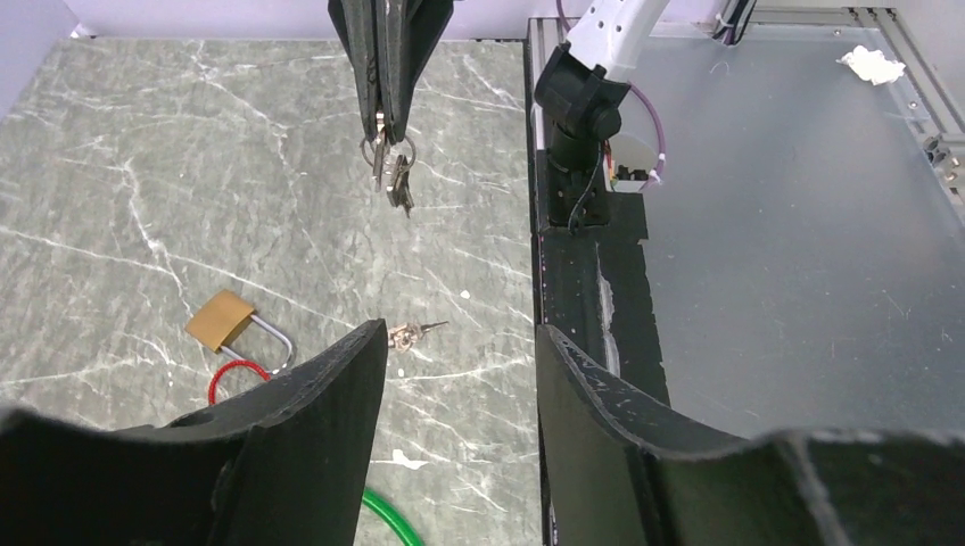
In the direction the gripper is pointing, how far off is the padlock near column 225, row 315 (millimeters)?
201 millimetres
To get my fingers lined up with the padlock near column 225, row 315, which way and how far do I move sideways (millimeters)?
Left: 257 millimetres
